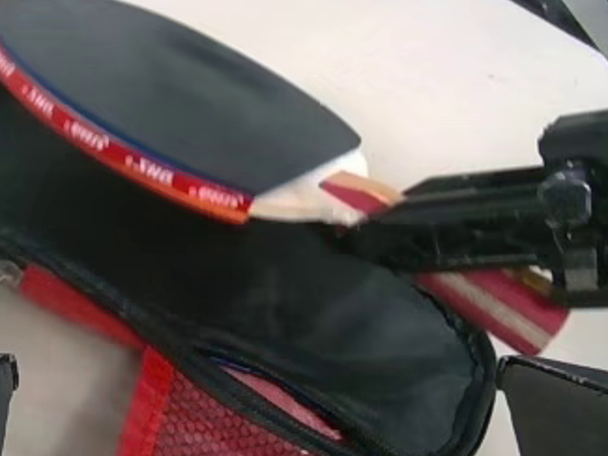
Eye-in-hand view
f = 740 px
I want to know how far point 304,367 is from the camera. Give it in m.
0.256 m
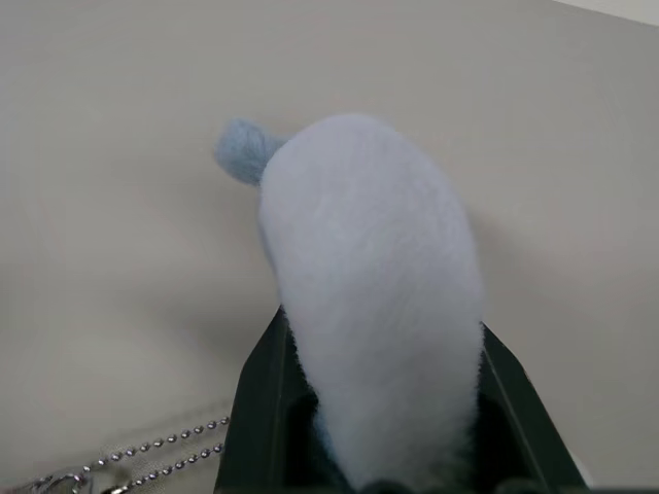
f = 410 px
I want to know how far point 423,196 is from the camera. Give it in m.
0.064 m
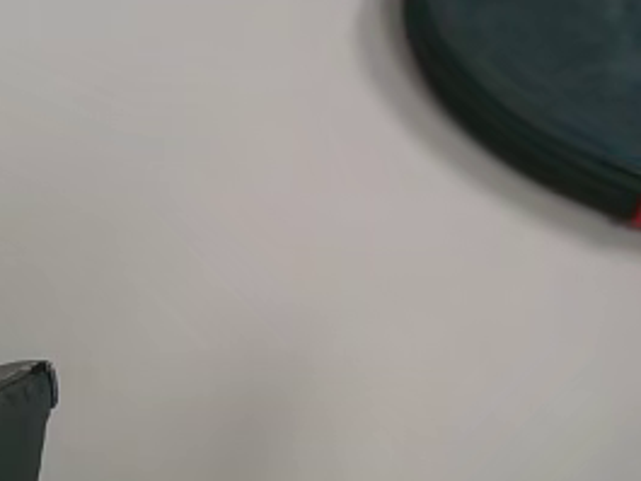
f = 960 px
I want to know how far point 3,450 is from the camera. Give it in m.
0.084 m
